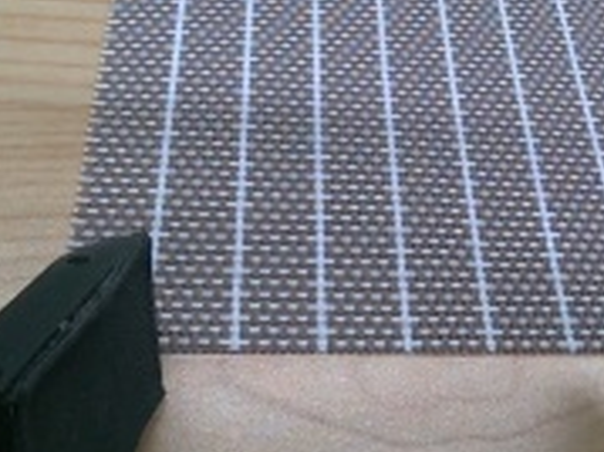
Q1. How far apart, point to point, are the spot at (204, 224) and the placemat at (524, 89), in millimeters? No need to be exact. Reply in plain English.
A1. Around 66 mm.

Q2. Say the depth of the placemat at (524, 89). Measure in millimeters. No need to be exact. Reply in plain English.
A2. About 136 mm from the camera.

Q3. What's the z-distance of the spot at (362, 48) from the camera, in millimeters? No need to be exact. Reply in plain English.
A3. I'd say 139 mm.

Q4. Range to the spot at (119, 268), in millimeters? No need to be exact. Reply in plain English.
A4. Looks like 82 mm.

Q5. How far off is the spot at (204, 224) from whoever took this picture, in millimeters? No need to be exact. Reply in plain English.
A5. It's 117 mm away.

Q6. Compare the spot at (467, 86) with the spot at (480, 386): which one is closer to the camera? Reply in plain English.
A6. Pretty sure it's the spot at (480, 386).

